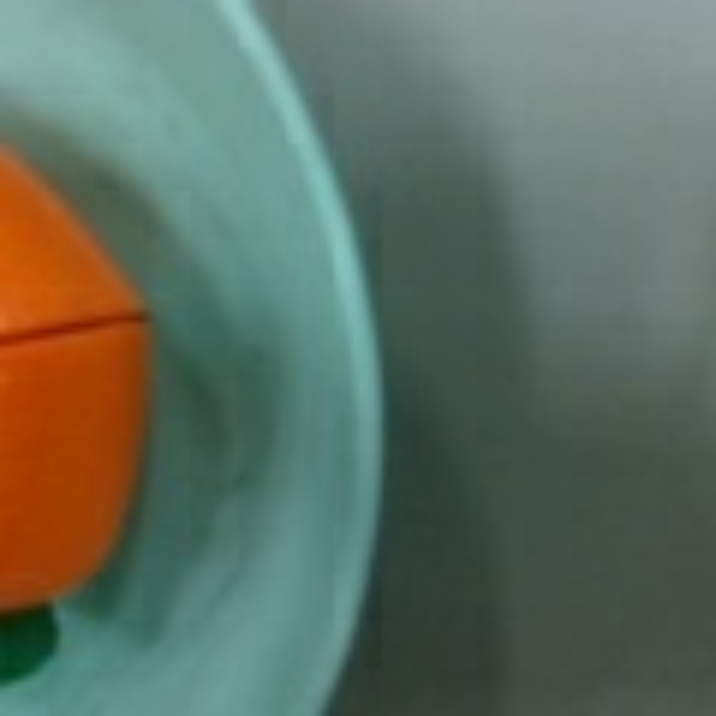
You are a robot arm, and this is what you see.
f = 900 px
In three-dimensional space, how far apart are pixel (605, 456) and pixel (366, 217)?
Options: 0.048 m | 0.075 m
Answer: 0.048 m
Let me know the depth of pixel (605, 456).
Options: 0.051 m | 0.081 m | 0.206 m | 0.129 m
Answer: 0.129 m
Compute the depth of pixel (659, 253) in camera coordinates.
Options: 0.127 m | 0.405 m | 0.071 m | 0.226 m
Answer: 0.127 m
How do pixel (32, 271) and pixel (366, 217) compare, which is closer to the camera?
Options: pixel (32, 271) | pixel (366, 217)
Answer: pixel (32, 271)
